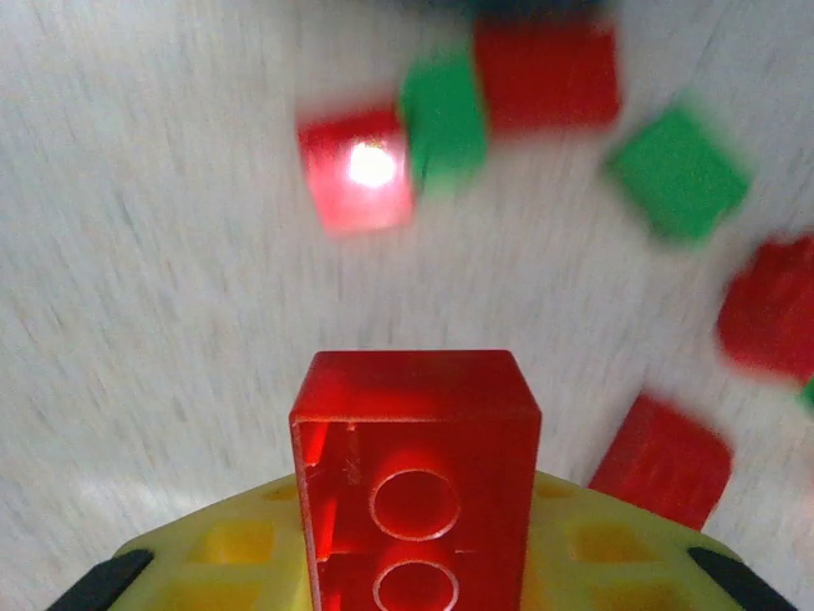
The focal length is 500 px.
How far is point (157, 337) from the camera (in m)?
0.178
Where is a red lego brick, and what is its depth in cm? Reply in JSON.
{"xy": [416, 442], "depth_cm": 6.1}
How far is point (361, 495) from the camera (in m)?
0.063
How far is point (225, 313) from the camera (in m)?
0.178
